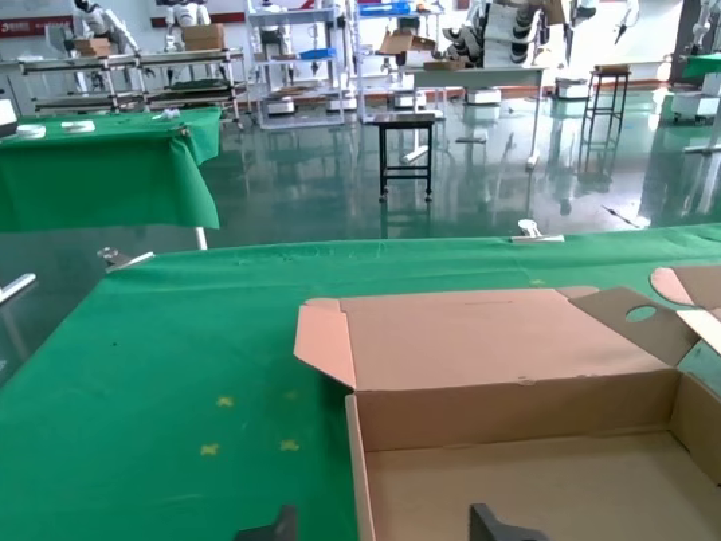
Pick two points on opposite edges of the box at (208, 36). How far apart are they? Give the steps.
Real size: about 33.7 cm
Opposite edges: (183, 38), (223, 35)
Size in pixels = sqrt((223 - 183)^2 + (38 - 35)^2) = 40 px
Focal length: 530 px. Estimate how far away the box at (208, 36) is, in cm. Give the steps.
Distance = focal length * real size / size in pixels = 530 * 33.7 / 40 = 446.5 cm
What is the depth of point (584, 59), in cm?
491.1
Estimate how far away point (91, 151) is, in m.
1.482
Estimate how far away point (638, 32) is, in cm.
502.1
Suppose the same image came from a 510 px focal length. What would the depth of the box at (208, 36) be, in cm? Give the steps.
Distance = focal length * real size / size in pixels = 510 * 33.7 / 40 = 429.7 cm
